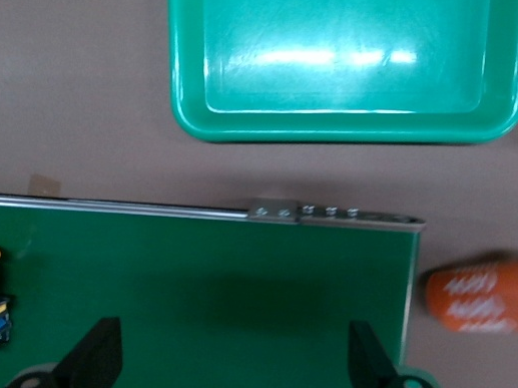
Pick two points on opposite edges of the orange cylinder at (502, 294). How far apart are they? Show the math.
Physical span ≈ 5.2 cm
Edges: (502, 261), (502, 332)
Span in the image = 332 − 261 = 71 px
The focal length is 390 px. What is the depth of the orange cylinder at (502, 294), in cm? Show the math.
Distance from the camera = focal length × physical span / span in the image = 390 × 5.2 / 71 = 28.6 cm
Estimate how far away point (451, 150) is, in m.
0.30
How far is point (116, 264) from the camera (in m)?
0.26
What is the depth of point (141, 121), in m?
0.32
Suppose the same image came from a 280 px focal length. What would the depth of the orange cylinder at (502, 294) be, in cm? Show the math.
Distance from the camera = focal length × physical span / span in the image = 280 × 5.2 / 71 = 20.5 cm
